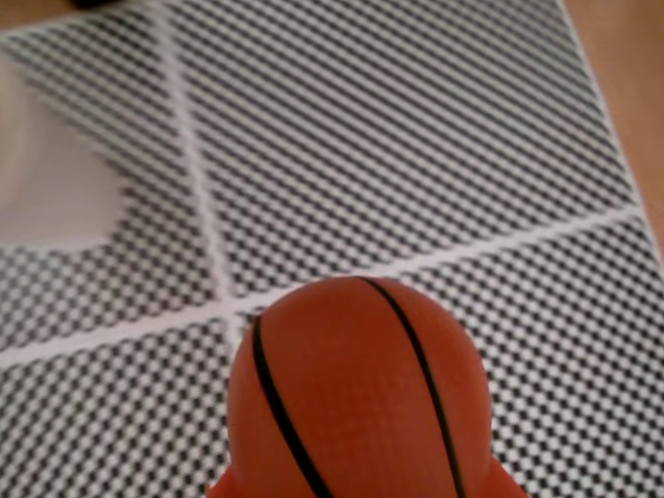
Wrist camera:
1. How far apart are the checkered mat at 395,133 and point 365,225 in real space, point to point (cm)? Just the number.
7
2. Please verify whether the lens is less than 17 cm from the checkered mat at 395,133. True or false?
False.
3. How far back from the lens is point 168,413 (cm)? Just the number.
21
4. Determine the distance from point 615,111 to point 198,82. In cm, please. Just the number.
29
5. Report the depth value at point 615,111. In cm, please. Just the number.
26
